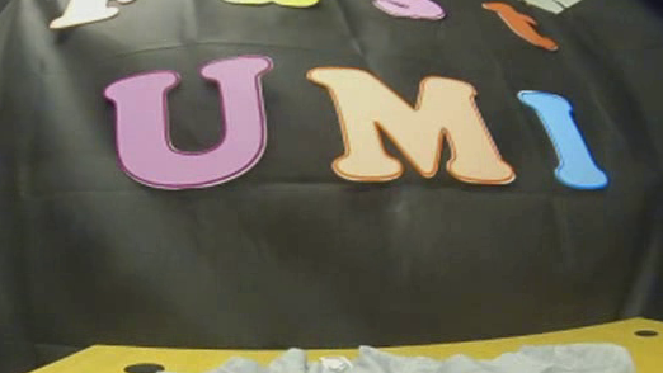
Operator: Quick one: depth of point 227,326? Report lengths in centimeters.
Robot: approximately 59.9cm
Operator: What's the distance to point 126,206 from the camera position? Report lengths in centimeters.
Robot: approximately 61.3cm
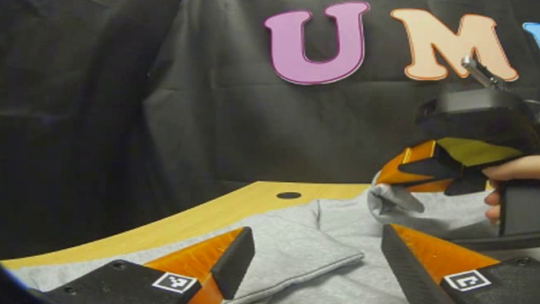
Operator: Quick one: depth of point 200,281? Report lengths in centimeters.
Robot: approximately 9.2cm
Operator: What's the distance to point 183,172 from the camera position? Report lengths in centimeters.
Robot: approximately 79.9cm
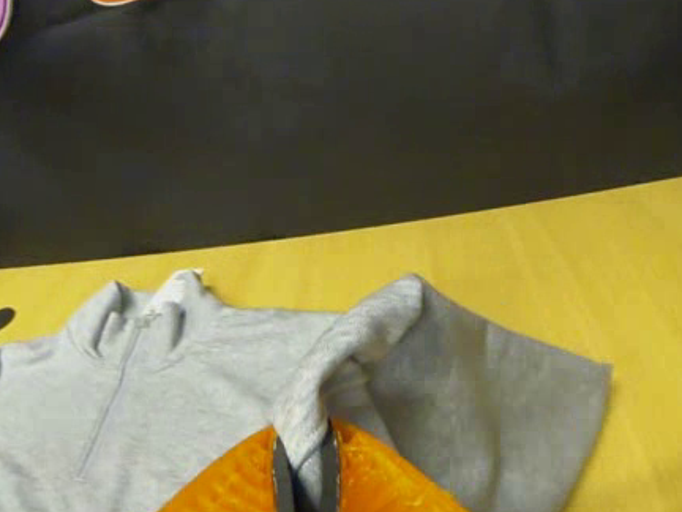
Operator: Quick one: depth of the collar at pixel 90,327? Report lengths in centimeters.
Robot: approximately 46.6cm
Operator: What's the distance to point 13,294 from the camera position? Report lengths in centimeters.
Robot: approximately 61.7cm
